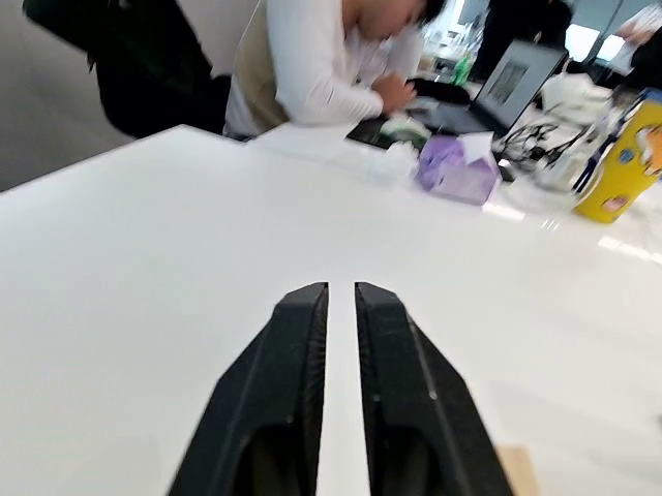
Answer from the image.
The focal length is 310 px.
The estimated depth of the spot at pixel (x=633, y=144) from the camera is 47 cm.
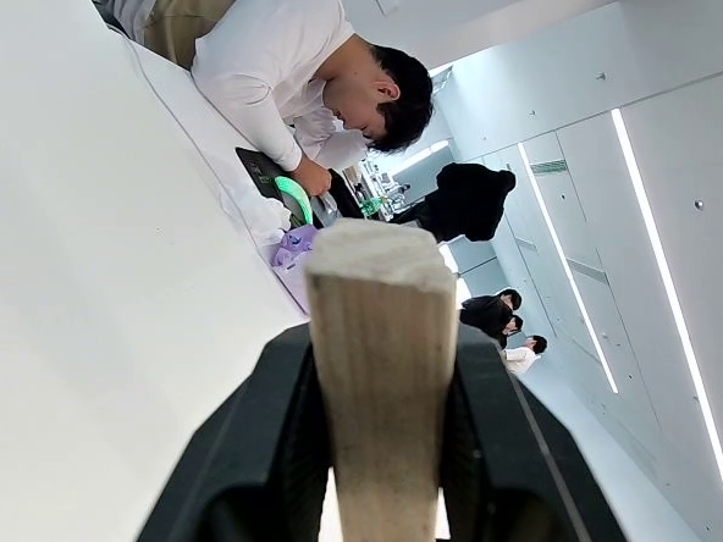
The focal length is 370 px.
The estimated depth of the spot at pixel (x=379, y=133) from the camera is 99 cm.
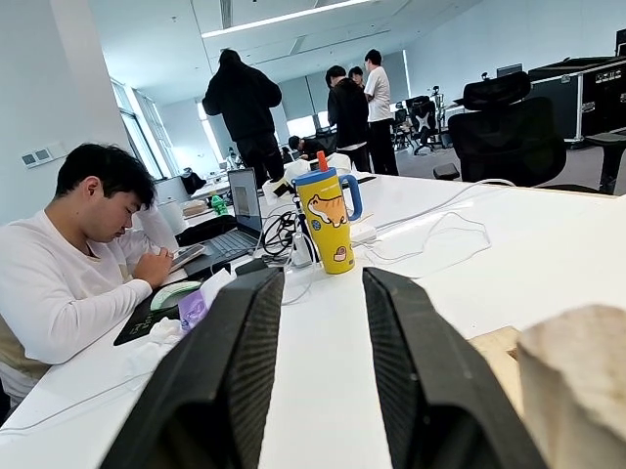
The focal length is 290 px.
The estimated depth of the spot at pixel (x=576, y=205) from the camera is 59 cm.
